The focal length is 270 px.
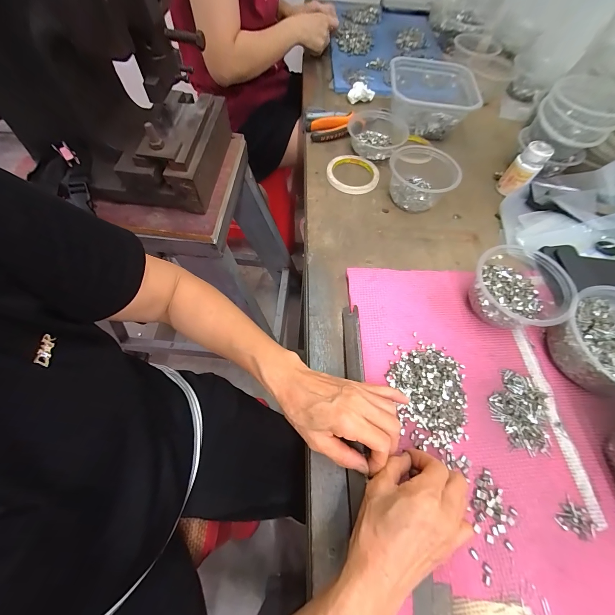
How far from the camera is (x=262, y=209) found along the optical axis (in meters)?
0.781

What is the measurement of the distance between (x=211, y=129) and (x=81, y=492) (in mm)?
533

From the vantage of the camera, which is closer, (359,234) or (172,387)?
(172,387)

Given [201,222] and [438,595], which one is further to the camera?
[201,222]

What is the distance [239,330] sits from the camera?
1.052ft

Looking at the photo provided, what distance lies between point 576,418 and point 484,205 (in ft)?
1.207

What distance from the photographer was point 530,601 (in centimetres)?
25.0

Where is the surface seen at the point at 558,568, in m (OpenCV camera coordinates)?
(0.238, 0.247, 0.260)

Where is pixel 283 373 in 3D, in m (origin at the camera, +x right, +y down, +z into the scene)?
(-0.026, 0.070, 0.291)

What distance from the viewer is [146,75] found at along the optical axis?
0.387 meters

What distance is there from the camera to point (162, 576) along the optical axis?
0.410 m

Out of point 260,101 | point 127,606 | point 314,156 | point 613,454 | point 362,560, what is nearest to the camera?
point 362,560

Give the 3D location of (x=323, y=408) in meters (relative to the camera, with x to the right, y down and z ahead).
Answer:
(0.015, 0.097, 0.262)

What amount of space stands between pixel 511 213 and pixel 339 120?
1.226 ft

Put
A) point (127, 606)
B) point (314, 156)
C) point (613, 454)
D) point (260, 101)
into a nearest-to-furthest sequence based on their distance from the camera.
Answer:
point (613, 454) < point (127, 606) < point (314, 156) < point (260, 101)

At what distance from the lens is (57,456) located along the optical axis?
203 mm

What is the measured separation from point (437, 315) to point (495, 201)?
295mm

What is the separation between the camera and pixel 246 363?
0.304 metres

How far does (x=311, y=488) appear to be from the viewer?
29.2cm

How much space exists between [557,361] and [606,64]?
539 millimetres

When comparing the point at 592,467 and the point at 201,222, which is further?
the point at 201,222

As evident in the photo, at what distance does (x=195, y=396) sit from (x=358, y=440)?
30.7cm

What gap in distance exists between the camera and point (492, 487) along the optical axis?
288 mm
